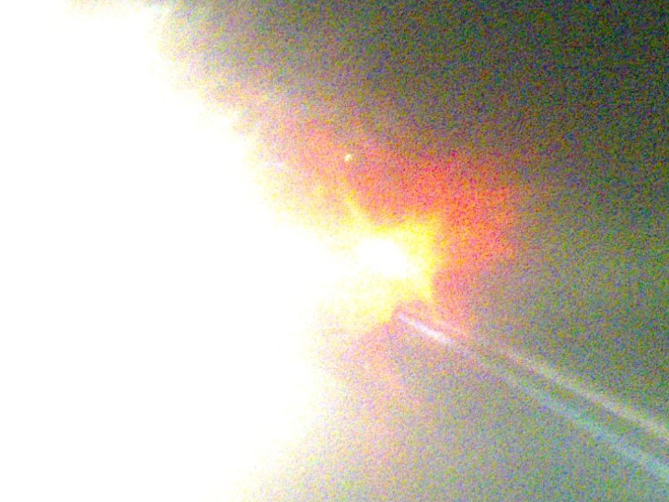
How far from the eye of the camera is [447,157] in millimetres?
23278

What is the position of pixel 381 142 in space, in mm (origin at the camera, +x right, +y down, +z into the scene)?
(344, -794, 23256)

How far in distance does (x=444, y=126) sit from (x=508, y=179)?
0.61 metres

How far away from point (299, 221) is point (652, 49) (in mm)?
24645

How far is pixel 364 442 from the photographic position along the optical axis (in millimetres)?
23062

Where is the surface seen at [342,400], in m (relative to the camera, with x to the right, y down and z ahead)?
(0.06, 1.08, 23.05)

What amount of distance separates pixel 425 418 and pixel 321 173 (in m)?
1.95

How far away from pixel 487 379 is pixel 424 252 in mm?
1050

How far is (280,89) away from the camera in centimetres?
2331

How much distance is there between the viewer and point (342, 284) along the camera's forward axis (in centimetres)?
2320

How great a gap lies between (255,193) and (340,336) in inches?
47.9

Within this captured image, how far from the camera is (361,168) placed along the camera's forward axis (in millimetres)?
23241

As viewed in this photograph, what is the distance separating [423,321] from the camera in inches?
916

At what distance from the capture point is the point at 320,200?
23.2 metres

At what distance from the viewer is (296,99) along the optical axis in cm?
2324

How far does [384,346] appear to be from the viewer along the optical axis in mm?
23272

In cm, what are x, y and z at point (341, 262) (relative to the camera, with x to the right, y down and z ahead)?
(5, 9, 2321)

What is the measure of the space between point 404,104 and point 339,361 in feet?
6.36
